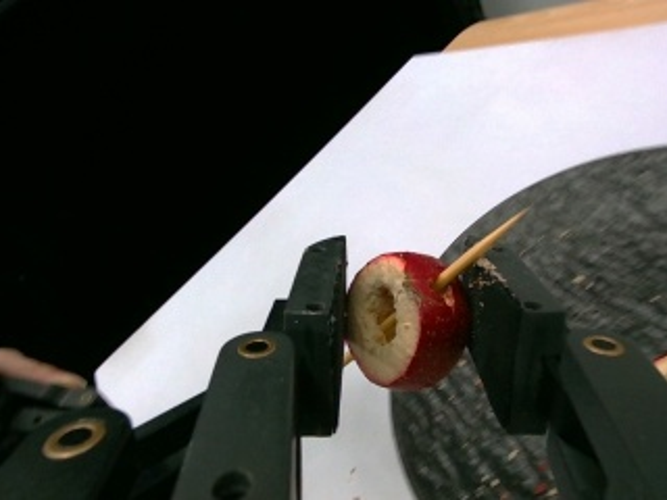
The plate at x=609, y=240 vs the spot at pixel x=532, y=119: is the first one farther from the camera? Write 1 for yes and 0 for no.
0

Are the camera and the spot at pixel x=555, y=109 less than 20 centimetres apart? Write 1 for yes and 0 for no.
0

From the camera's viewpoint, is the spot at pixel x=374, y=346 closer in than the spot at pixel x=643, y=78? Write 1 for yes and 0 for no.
1

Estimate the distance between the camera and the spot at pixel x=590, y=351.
The image puts the spot at pixel x=590, y=351 at a depth of 6.5 centimetres.

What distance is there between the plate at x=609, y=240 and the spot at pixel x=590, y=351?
In the real scene, the plate at x=609, y=240 and the spot at pixel x=590, y=351 are separated by 17.0 centimetres, point to point.

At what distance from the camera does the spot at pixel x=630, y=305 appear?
Measured from the camera, the spot at pixel x=630, y=305 is 18.2 centimetres away.

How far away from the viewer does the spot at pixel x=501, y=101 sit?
The spot at pixel x=501, y=101 has a depth from the camera of 37.1 centimetres.

